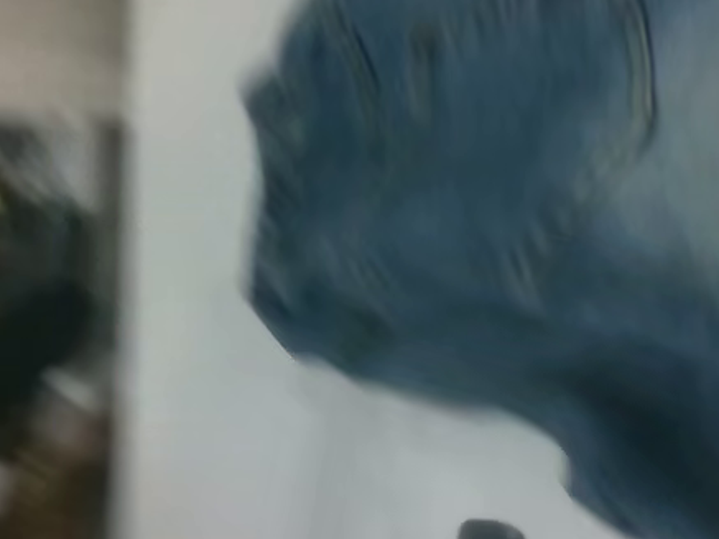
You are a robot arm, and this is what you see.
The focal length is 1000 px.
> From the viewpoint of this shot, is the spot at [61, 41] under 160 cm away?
yes
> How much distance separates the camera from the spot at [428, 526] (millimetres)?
430 mm
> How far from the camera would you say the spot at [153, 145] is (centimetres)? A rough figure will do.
78 cm
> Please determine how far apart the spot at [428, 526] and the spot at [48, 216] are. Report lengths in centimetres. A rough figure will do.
127 cm
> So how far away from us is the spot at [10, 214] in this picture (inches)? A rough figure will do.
61 in
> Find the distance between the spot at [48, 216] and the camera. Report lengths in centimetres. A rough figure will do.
157 cm
